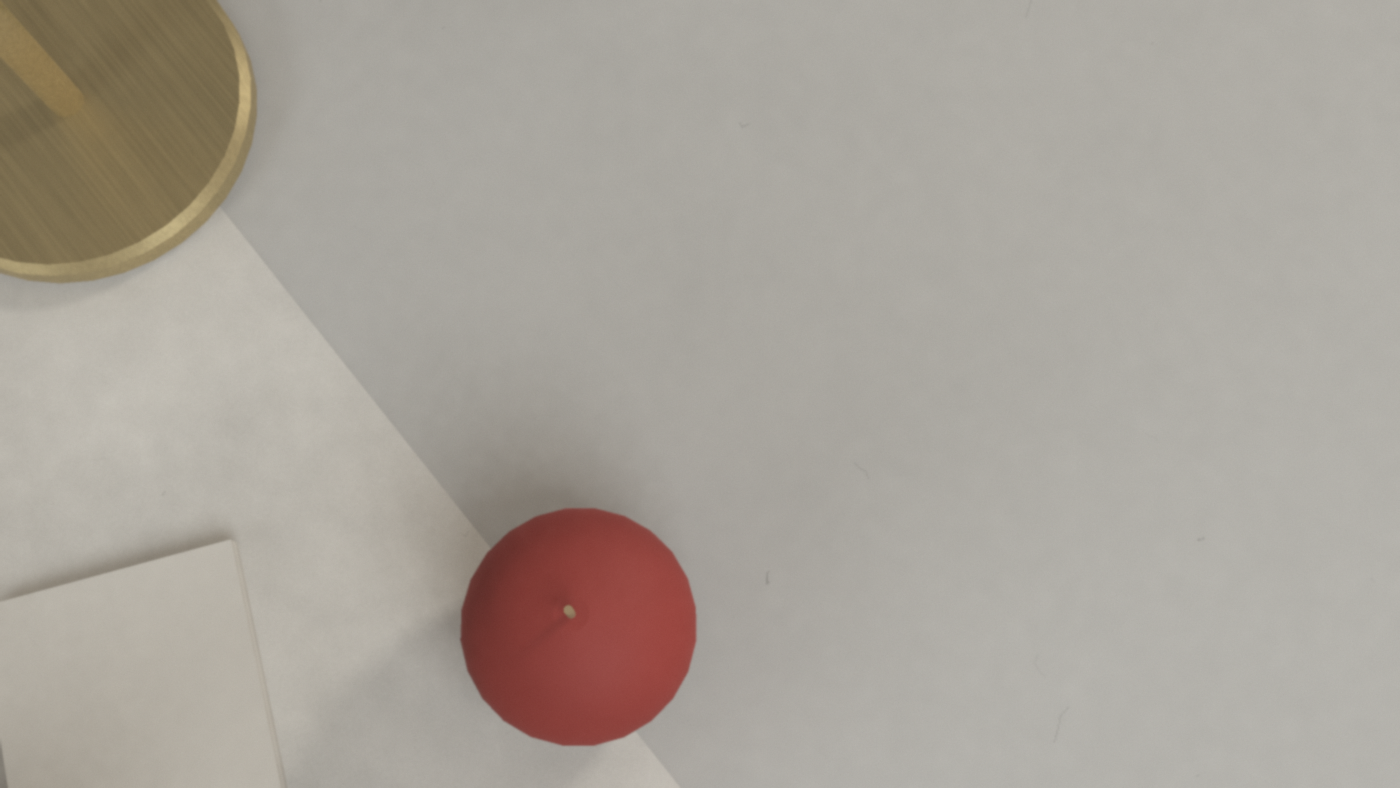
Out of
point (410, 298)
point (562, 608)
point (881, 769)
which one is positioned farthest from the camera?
point (410, 298)

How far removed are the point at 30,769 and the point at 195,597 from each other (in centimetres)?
7.2

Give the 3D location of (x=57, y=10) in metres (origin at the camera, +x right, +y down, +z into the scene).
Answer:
(-0.230, -0.137, 0.527)

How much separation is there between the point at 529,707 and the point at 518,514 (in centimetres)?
8.7

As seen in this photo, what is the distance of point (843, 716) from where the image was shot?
0.480m

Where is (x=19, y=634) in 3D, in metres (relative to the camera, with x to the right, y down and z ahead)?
(-0.220, 0.078, 0.477)

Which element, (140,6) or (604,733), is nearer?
(604,733)

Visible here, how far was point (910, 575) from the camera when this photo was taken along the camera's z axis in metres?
0.492

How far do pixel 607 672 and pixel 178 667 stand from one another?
0.495ft

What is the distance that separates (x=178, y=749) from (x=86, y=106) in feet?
0.738

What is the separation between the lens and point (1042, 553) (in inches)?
19.47

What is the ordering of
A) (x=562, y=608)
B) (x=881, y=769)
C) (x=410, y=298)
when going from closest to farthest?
(x=562, y=608)
(x=881, y=769)
(x=410, y=298)

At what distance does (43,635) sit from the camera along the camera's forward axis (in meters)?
0.477

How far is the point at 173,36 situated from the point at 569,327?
176 millimetres

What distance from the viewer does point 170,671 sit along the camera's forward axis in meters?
0.474

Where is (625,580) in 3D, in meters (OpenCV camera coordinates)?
(-0.022, 0.054, 0.428)

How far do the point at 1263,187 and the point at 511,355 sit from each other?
0.900ft

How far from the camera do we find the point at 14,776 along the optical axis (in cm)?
46.5

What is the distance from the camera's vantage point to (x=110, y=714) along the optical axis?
0.470 metres

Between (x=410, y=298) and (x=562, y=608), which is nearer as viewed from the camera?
(x=562, y=608)

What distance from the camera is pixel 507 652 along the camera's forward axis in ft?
1.391

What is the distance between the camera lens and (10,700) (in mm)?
471
